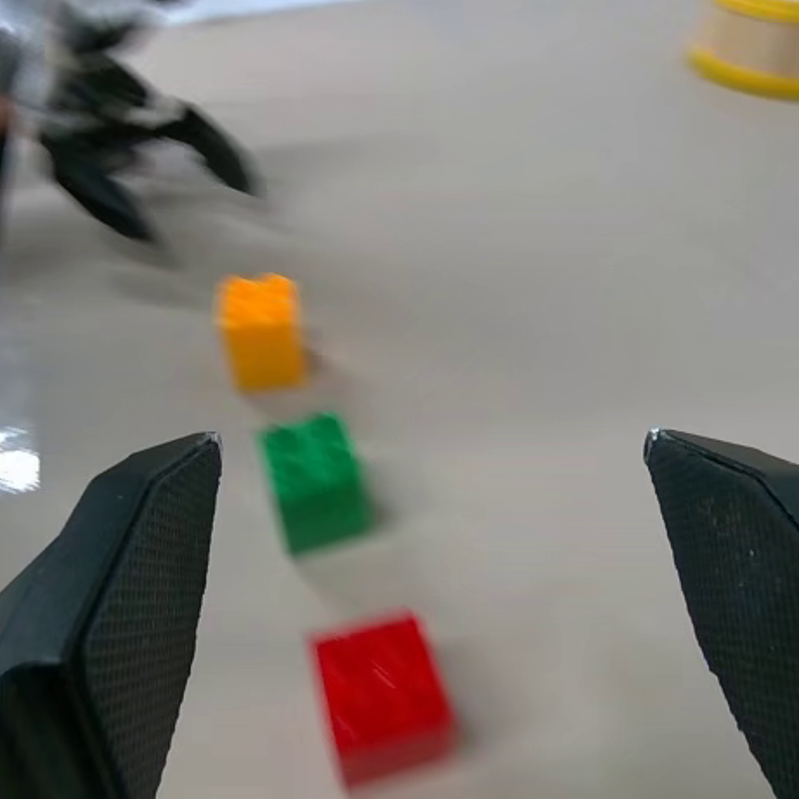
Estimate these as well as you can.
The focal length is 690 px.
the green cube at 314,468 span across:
2.9cm
